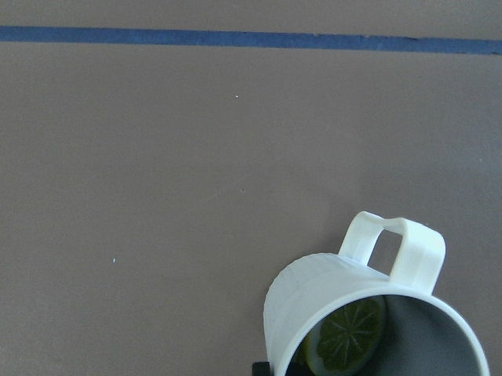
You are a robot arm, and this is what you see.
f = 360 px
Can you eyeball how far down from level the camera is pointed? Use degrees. 88 deg
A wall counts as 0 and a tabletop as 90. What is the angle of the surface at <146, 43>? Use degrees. 90 deg
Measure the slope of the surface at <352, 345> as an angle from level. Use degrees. 16 deg
